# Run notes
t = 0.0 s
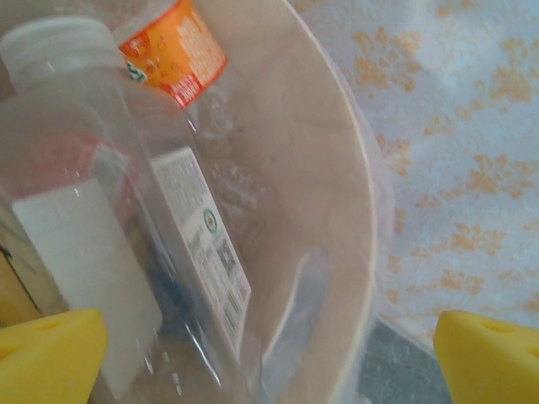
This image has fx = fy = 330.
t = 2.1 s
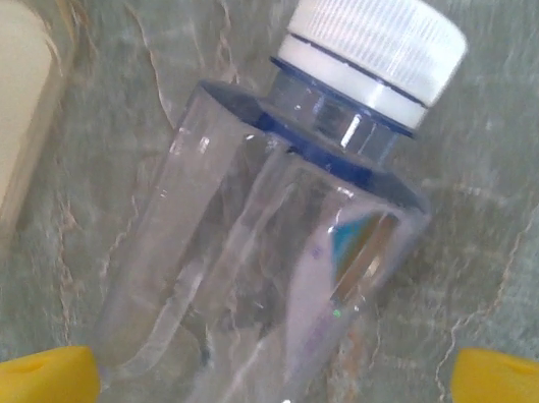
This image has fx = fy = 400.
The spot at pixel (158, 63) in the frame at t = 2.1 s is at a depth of 4.7 inches.
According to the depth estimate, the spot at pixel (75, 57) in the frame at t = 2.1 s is 5.0 inches from the camera.
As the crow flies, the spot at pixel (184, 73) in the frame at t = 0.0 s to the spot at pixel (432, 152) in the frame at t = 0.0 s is 8.7 inches.
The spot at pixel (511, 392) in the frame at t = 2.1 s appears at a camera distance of 2.8 inches.
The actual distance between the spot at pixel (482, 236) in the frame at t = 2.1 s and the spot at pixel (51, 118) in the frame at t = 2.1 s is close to 5.5 inches.
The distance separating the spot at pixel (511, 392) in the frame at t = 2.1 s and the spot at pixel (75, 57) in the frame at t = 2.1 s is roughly 5.7 inches.
